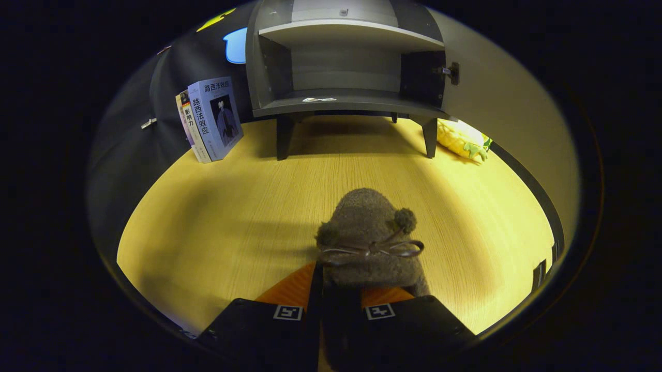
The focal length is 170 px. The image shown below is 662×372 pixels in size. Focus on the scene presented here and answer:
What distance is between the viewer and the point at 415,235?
0.181m

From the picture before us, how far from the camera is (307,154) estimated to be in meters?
0.320

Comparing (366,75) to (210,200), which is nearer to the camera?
(210,200)

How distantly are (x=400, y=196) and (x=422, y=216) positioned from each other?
49mm

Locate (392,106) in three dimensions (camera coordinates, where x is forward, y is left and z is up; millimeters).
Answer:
(216, -86, 151)

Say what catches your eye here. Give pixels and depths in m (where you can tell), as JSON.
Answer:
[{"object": "wooden table", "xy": [217, 222], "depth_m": 0.195}, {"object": "grey shoe cabinet", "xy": [346, 57]}, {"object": "yellow pineapple-like plush toy", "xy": [462, 140], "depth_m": 0.294}, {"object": "brown fuzzy shoe", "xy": [369, 240]}]

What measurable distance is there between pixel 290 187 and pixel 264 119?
462mm

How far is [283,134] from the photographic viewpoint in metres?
0.278

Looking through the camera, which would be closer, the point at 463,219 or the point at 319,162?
the point at 463,219

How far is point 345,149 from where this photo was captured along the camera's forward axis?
1.095 ft

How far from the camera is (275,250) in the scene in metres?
0.170

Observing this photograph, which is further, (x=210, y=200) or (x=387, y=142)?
(x=387, y=142)

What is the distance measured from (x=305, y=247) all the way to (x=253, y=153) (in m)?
0.276

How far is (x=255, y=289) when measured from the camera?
0.433 ft

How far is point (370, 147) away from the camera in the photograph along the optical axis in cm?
34.0

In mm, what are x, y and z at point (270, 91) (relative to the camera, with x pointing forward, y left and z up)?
(236, 116, 210)

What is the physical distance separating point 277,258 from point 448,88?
15.14 inches

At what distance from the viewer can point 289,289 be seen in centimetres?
8.7
